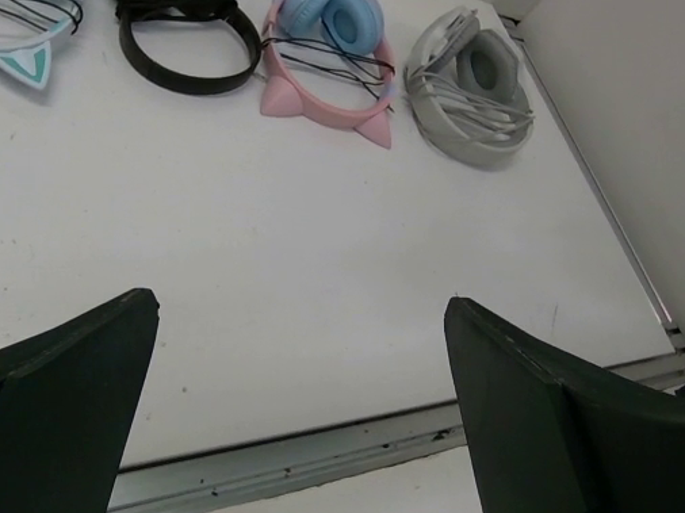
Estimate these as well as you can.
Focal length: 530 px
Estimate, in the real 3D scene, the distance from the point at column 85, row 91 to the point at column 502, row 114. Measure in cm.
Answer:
Close to 54.6 cm.
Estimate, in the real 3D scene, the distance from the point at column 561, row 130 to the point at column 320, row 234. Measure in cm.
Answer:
Close to 57.5 cm.
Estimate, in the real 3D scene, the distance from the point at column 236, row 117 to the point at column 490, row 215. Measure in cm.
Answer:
Close to 34.8 cm.
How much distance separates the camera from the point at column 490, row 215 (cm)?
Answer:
Roughly 69.4 cm.
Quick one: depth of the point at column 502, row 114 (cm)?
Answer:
Around 75.8 cm.
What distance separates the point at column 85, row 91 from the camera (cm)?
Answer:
It's 47.4 cm away.
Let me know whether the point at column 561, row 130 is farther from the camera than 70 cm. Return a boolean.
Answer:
True
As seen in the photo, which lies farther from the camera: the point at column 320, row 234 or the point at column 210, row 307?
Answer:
I'd go with the point at column 320, row 234.
